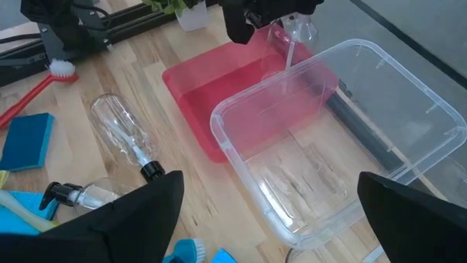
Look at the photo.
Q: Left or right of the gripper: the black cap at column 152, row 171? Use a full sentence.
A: The side of the gripper that the black cap at column 152, row 171 is on is the left.
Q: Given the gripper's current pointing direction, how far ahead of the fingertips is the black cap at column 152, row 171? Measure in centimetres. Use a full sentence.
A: The remaining forward travel before the fingers are even with the black cap at column 152, row 171 is 22.8 centimeters.
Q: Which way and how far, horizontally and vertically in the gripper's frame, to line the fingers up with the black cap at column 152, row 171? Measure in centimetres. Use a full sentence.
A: To line the gripper up with the black cap at column 152, row 171 in its own frame, it should move 15.0 centimeters to the left and 11.7 centimeters down.
